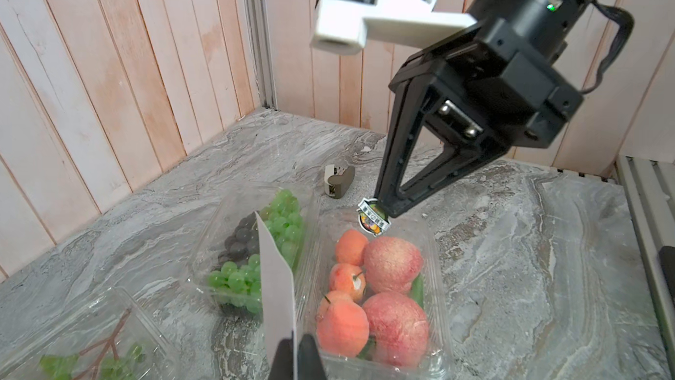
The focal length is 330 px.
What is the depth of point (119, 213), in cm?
54.1
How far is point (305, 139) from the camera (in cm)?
67.4
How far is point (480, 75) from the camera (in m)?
0.172
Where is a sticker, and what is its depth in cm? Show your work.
Pixel: (375, 221)
Opposite edges: (361, 200), (382, 233)
Span in pixels = sqrt((382 - 361)^2 + (233 - 200)^2) = 39 px
True span ≈ 2.4 cm
Distance from the camera = focal length * true span / span in pixels = 330 * 2.4 / 39 = 20.3 cm
